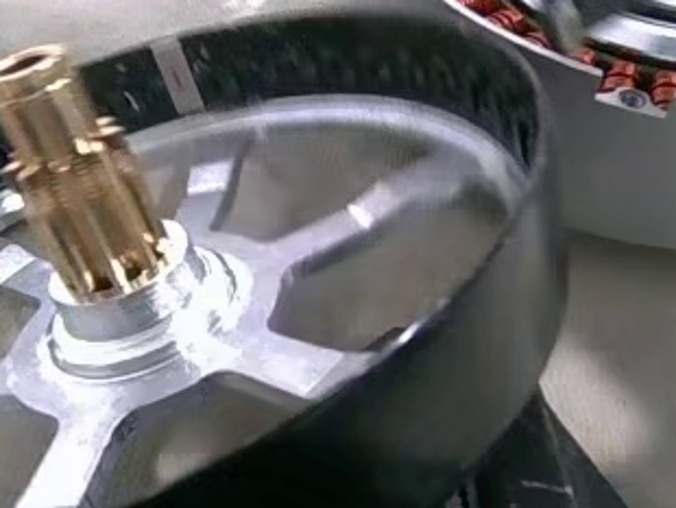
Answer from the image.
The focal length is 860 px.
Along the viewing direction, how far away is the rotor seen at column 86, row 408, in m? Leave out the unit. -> 0.086
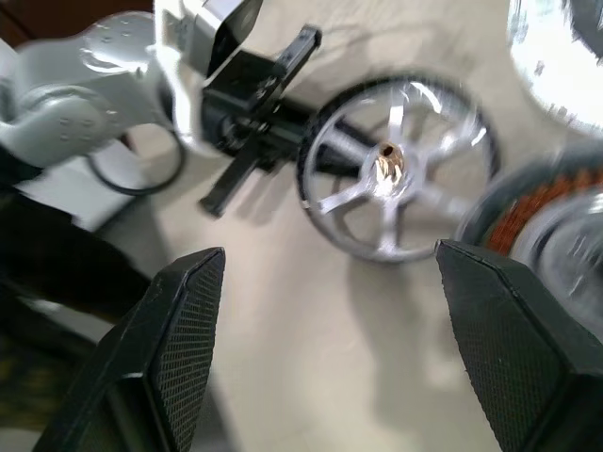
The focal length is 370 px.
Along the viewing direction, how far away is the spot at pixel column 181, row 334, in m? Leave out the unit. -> 0.068
